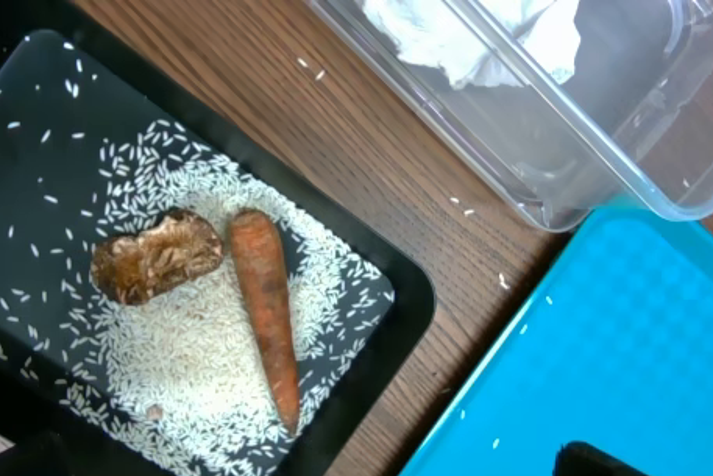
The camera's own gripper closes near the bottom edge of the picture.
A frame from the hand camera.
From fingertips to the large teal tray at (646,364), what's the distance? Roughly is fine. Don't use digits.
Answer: Thirteen inches.
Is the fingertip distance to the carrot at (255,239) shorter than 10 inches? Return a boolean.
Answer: True
